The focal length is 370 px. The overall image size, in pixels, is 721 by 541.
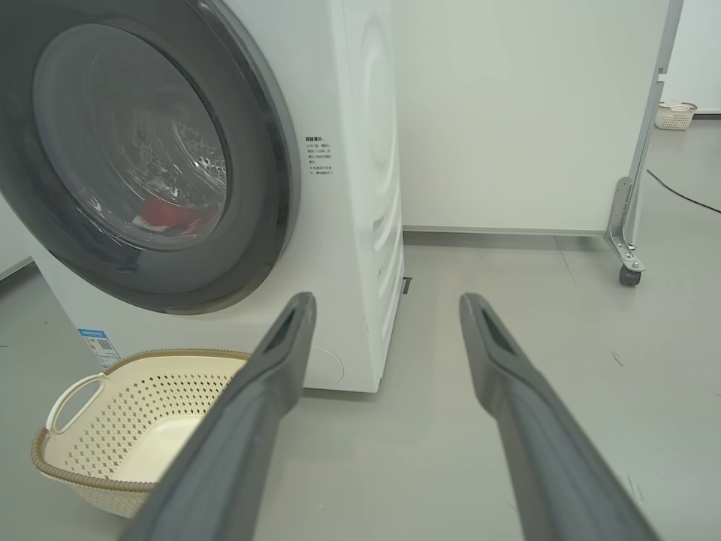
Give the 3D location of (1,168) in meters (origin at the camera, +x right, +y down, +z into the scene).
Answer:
(-0.492, -0.140, 0.511)

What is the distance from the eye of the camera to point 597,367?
63.4 centimetres

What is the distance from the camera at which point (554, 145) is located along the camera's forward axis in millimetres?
902

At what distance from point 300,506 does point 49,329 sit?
2.922ft

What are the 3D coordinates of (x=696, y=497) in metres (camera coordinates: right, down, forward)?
(0.425, 0.285, 0.411)

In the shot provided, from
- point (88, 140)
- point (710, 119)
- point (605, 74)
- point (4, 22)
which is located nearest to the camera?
point (4, 22)

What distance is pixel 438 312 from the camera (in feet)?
2.779

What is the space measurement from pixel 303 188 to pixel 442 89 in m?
0.617

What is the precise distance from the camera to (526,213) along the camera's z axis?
3.255 ft

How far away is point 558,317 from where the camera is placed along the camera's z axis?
0.778 m

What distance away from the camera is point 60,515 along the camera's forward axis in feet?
1.643

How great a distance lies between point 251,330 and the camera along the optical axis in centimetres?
60.1

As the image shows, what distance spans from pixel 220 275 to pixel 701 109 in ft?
8.751

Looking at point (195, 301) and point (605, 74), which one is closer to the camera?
point (195, 301)

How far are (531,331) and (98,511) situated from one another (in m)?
0.808

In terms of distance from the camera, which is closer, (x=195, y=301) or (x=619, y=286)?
(x=195, y=301)

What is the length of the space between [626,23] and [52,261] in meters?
1.199

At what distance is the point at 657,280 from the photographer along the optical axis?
2.770 ft

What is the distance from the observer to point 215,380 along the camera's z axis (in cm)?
60.4

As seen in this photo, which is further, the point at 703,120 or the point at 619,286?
the point at 703,120

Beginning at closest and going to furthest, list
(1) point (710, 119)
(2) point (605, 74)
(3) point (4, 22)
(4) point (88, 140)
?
(3) point (4, 22) < (4) point (88, 140) < (2) point (605, 74) < (1) point (710, 119)

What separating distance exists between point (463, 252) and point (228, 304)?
75.4 cm

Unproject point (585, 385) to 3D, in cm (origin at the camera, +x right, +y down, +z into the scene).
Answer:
(38.8, 19.7, 60.4)
